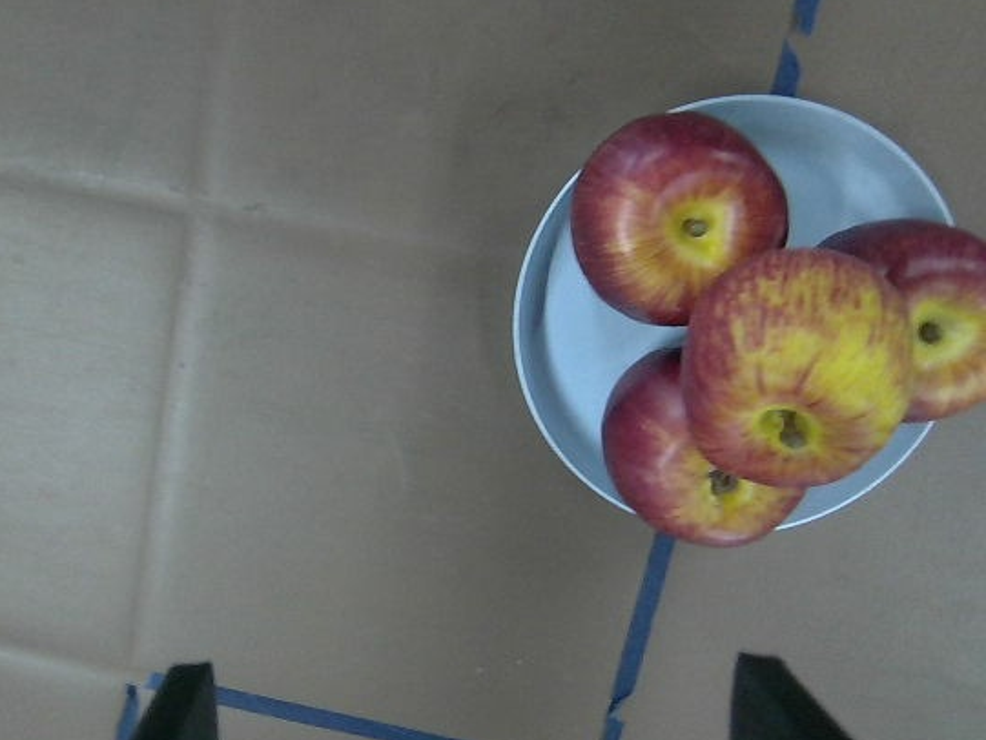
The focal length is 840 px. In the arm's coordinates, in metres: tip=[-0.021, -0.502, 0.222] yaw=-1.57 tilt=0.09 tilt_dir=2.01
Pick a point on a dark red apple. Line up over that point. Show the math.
Dark red apple: at (935, 263)
Spot straight below the gripper: (477, 435)
Gap right in the picture ≈ 0.159 m
Gap up in the picture ≈ 0.077 m
Picture right, in the arm's axes = (cos(yaw), sin(yaw)) = (cos(-1.57), sin(-1.57)) = (0.001, -1.000)
Picture up, in the arm's axes = (-sin(yaw), cos(yaw)) = (1.000, 0.001)
Move = gap right · picture right + gap up · picture up = 0.159 · (0.001, -1.000) + 0.077 · (1.000, 0.001) = (0.077, -0.159) m
Goal = tip + move = (-0.021, -0.502) + (0.077, -0.159) = (0.056, -0.661) m
Distance to move = √(0.077² + (-0.159)²) = 0.177 m
Lined up to begin with (within 0.02 m)? 0.177 ≥ 0.02, so no
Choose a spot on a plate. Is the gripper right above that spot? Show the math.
Plate: at (846, 174)
Spot straight below the gripper: (477, 435)
Gap right in the picture ≈ 0.150 m
Gap up in the picture ≈ 0.113 m
Picture right, in the arm's axes = (cos(yaw), sin(yaw)) = (cos(-1.57), sin(-1.57)) = (0.001, -1.000)
Picture up, in the arm's axes = (-sin(yaw), cos(yaw)) = (1.000, 0.001)
Move = gap right · picture right + gap up · picture up = 0.150 · (0.001, -1.000) + 0.113 · (1.000, 0.001) = (0.113, -0.150) m
Goal = tip + move = (-0.021, -0.502) + (0.113, -0.150) = (0.092, -0.652) m
Distance to move = √(0.113² + (-0.150)²) = 0.188 m
Lined up (within 0.02 m)? 0.188 ≥ 0.02, so no
